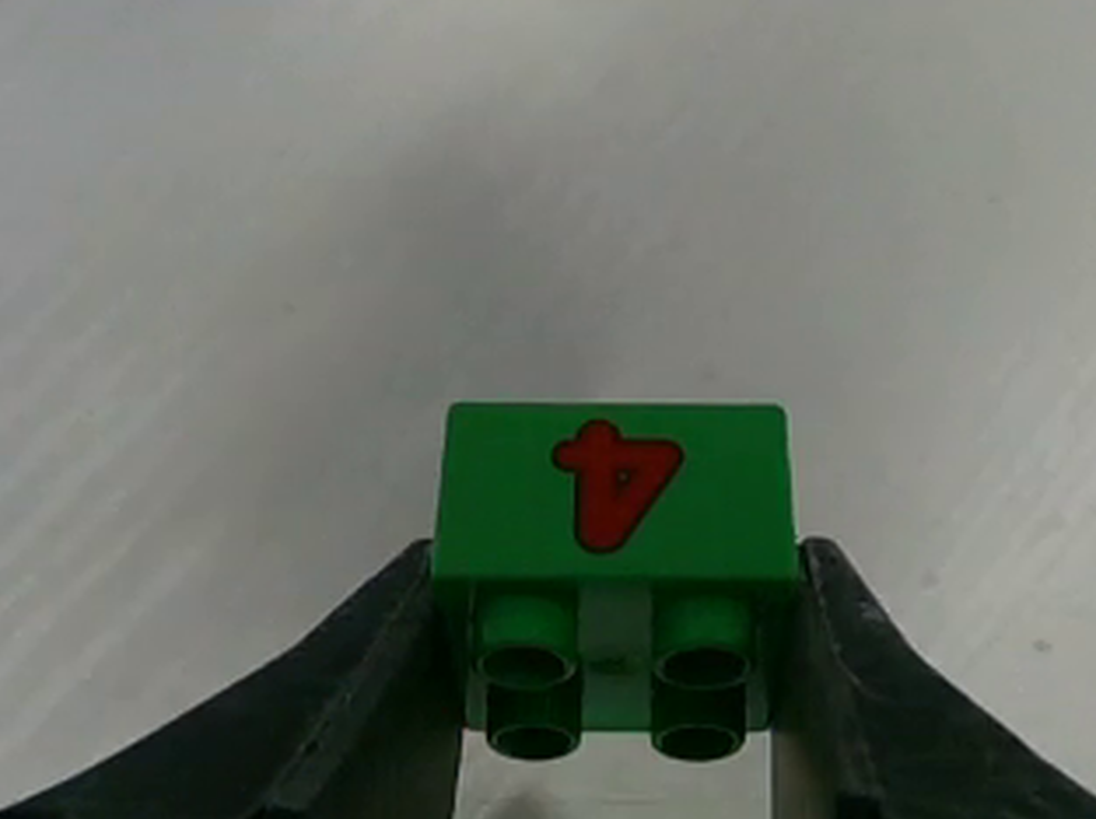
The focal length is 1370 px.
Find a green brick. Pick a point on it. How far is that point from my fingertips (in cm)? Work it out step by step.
Where the fingertips would meet: pixel (600, 576), depth ≈ 14.9 cm
Green brick: pixel (614, 547), depth ≈ 11.9 cm
Ahead = object depth - fingertip depth = 11.9 - 14.9 = -3.0 cm
Right of the fingertips ≈ 0.2 cm
Down from the fingertips ≈ -0.6 cm
Total distance = √(ahead² + right² + down²) = √((-3.0)² + 0.2² + (-0.6)²) = 3.1 cm
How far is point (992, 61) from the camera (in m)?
0.20
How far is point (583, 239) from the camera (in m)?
0.18
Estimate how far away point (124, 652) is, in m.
0.16
